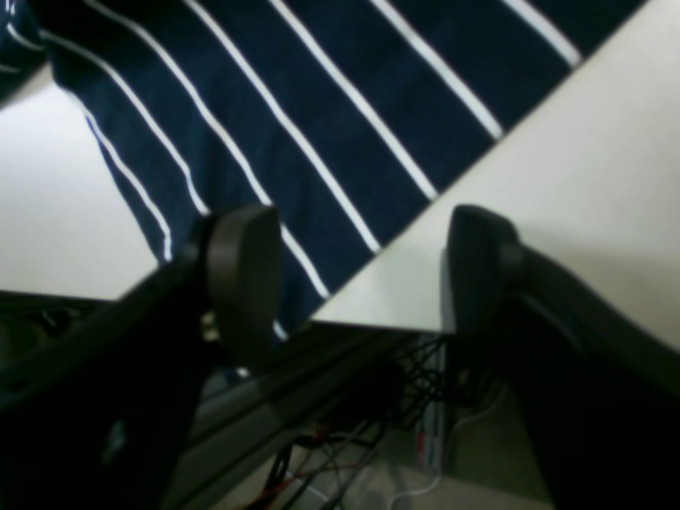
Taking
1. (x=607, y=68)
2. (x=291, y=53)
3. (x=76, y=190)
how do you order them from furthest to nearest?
1. (x=76, y=190)
2. (x=291, y=53)
3. (x=607, y=68)

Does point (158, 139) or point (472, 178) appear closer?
point (472, 178)

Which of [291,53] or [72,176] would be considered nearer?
[291,53]

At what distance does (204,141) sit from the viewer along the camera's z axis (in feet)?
0.605

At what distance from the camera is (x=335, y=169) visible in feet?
0.499

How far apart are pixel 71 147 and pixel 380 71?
188 millimetres

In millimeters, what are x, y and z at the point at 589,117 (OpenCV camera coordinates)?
(75, -41, 113)

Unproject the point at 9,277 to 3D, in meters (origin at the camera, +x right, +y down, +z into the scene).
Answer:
(-0.213, 0.014, 0.259)

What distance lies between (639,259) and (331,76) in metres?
0.124

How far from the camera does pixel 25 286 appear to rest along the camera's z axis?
25.2 cm

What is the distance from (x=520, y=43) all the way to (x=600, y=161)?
46mm

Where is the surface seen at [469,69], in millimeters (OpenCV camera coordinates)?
(44, -63, 129)

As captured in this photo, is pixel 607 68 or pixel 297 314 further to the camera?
pixel 297 314

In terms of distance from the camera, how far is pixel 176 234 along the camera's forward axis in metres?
0.196

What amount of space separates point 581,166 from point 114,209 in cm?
21.9

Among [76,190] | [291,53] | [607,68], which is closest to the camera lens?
[607,68]

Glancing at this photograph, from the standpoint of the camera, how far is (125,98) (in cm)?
20.7

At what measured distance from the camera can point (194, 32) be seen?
18.3 centimetres

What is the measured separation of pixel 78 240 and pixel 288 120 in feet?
0.496

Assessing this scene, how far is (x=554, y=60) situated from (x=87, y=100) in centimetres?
23.2

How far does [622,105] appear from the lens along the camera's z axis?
0.108m

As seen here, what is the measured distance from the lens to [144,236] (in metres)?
0.206

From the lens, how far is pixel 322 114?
155mm
